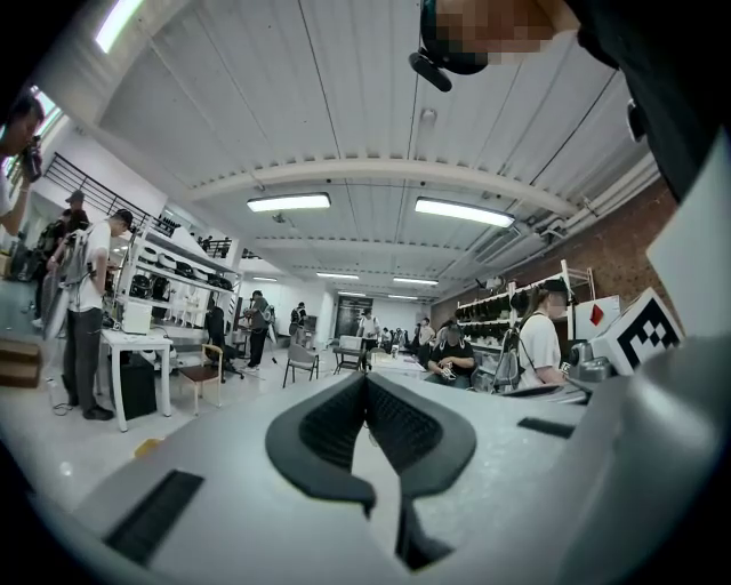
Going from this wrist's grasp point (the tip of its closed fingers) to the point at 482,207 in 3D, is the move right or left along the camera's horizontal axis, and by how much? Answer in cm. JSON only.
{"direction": "right", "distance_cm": 130.4}

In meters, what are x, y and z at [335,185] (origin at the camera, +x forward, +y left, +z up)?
(2.036, 0.389, 1.398)

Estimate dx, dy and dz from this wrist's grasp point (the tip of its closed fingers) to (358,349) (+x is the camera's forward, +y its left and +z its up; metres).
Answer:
(3.403, 0.151, -1.151)

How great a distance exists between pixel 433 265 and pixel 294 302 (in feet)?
13.02

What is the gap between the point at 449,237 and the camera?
295.4cm

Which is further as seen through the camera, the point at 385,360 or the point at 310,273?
the point at 310,273

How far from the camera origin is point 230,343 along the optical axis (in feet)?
9.25

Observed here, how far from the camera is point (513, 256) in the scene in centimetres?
264.4

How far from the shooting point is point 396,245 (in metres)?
3.49

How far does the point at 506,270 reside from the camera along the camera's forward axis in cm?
314.7

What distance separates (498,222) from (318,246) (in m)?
3.29

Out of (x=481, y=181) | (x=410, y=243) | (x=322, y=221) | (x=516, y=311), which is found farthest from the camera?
(x=410, y=243)

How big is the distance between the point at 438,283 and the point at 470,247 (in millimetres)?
1440

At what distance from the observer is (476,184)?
4.765 feet

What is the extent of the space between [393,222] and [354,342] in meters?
2.46

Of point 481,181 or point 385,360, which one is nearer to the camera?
point 481,181

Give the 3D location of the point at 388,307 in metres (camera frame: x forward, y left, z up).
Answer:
(4.732, -0.667, -0.446)

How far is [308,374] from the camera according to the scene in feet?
10.62

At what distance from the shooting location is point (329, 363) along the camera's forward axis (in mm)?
4280

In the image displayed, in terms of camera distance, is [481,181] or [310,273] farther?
[310,273]

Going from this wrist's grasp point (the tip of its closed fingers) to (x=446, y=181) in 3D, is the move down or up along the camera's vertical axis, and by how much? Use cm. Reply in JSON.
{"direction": "up", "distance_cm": 120.4}

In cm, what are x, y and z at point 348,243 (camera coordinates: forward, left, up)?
(357.5, 33.9, 102.3)

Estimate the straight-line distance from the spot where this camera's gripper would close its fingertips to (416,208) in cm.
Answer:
202.2

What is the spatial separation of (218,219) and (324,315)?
11.619 ft

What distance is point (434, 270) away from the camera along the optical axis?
4.28 metres

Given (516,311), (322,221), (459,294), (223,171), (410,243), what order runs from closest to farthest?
(223,171) < (516,311) < (322,221) < (410,243) < (459,294)

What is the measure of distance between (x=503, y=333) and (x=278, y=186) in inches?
159.27
